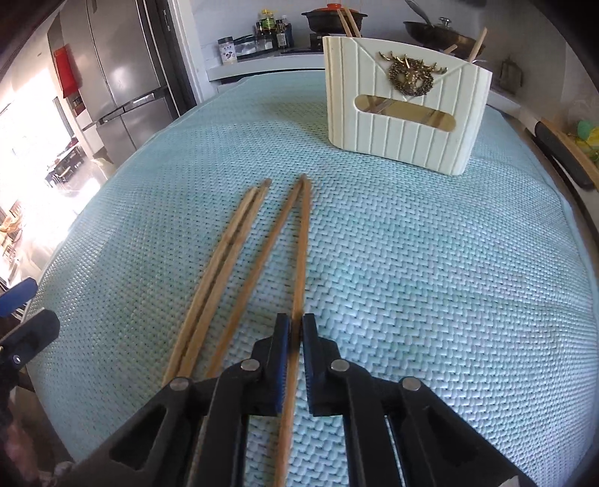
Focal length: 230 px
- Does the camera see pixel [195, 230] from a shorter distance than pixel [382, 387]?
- no
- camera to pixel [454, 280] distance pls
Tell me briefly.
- Maybe 13.1 cm.
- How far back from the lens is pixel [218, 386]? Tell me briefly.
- Close to 6.3 cm.
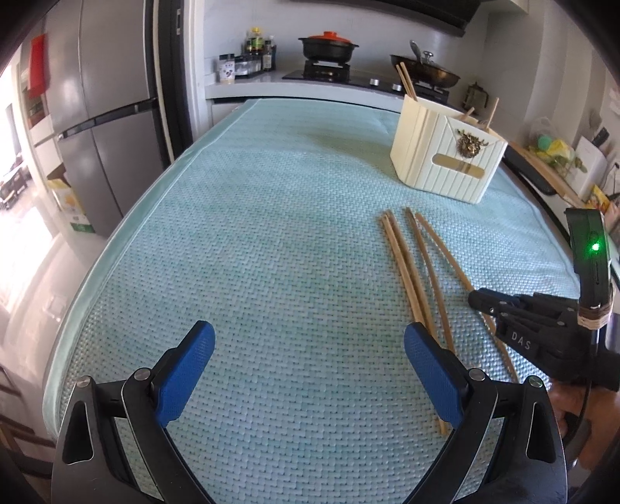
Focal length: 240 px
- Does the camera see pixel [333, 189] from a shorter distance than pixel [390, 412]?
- no
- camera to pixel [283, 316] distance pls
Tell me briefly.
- Maybe 18.2 cm.
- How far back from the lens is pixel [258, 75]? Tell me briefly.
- Close to 76.9 cm.
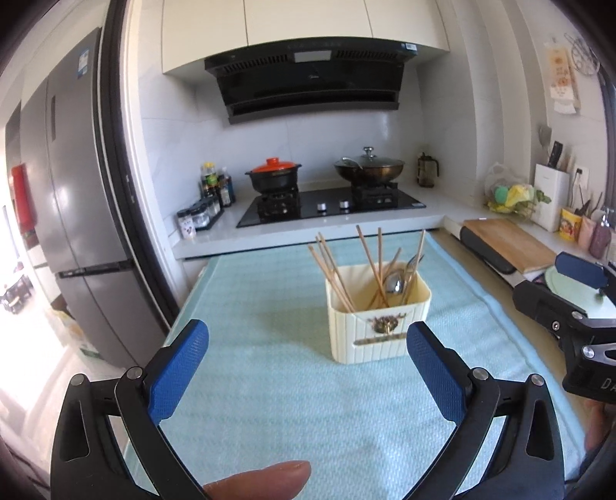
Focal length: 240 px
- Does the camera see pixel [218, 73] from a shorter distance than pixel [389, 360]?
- no
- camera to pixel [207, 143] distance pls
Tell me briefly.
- Maybe 113.5 cm.
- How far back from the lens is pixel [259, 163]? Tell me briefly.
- Close to 121.4 cm.
